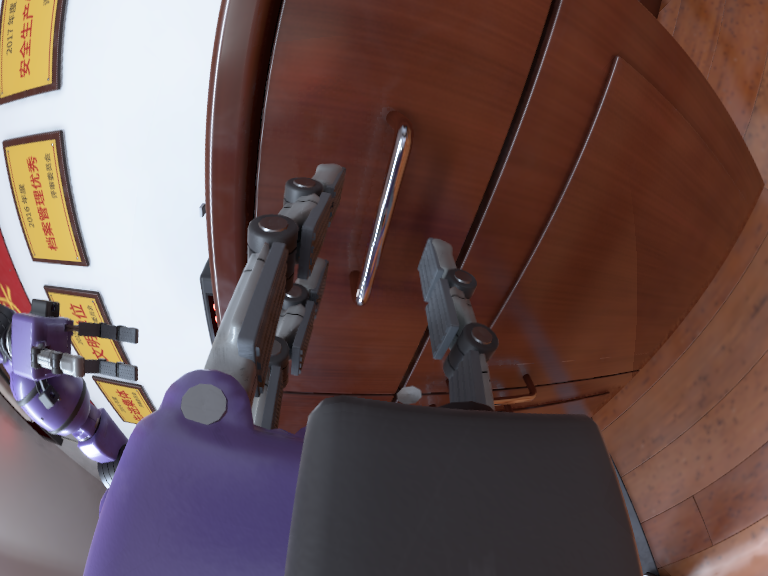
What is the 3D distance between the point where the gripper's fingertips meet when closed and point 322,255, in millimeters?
88

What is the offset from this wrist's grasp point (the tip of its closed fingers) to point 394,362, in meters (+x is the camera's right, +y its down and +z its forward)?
(0.014, 0.088, 0.172)

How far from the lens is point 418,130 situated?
0.182 metres

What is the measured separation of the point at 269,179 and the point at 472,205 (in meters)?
0.141

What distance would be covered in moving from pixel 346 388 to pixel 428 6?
1.149 feet

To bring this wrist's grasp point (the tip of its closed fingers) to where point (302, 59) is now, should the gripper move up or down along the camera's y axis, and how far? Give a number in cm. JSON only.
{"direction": "up", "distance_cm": 11.5}

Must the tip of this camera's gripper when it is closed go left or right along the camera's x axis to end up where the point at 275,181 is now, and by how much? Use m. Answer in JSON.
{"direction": "left", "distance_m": 0.066}

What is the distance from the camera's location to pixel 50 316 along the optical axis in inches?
10.14

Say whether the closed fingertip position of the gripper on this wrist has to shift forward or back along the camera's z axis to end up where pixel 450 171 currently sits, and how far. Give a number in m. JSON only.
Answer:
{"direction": "forward", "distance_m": 0.049}

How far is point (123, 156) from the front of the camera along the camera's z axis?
518mm

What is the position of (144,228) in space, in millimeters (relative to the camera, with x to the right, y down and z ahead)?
(-597, -148, 641)

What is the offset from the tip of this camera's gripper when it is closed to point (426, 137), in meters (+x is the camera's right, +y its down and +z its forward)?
(0.029, -0.083, 0.032)

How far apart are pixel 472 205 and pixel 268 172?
5.59 inches

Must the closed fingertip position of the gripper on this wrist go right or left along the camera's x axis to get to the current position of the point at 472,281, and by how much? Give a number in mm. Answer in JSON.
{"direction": "right", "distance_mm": 43}

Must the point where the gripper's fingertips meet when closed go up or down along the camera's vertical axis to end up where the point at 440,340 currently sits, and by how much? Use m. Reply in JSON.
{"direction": "down", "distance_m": 0.032}

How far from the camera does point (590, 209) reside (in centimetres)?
23.2

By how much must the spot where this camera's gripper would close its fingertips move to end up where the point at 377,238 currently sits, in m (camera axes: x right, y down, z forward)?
(-0.001, -0.017, 0.029)

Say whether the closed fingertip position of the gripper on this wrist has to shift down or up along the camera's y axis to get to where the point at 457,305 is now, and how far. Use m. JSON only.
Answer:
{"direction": "down", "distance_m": 0.018}

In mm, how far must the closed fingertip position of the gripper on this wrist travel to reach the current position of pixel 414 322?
147

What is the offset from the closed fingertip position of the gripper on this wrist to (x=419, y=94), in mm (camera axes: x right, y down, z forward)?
(24, -103, 13)
